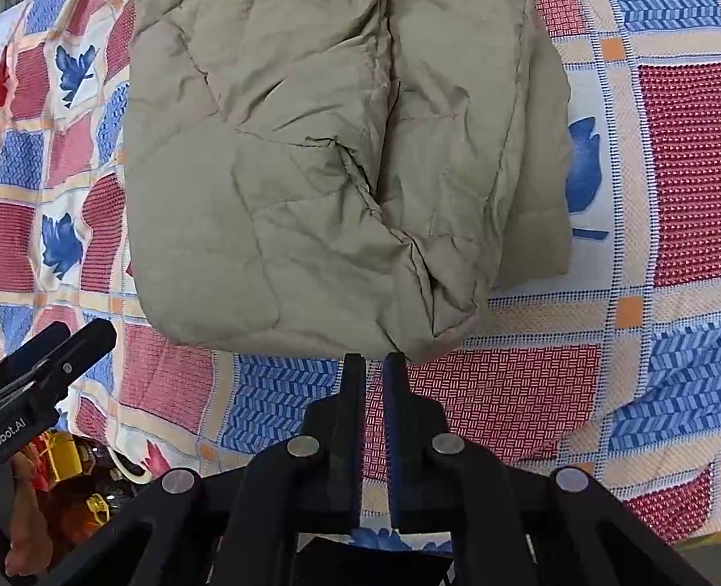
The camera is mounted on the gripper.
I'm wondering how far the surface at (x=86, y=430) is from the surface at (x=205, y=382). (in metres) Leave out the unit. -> 0.27
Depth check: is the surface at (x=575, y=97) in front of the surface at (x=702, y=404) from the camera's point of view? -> No.
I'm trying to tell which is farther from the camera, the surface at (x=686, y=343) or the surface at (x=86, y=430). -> surface at (x=86, y=430)
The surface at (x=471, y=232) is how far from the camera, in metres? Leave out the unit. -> 0.16
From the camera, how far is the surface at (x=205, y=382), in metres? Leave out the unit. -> 0.35
